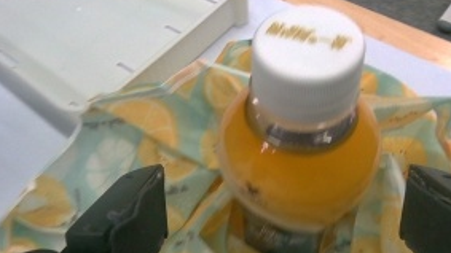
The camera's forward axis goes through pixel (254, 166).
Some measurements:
Hey, could you tell me where the orange bottle sits relative to the gripper camera? Give me x, y, z in cm, with the axes defined as x right, y down, z forward.
Answer:
1.4, -0.7, 10.7
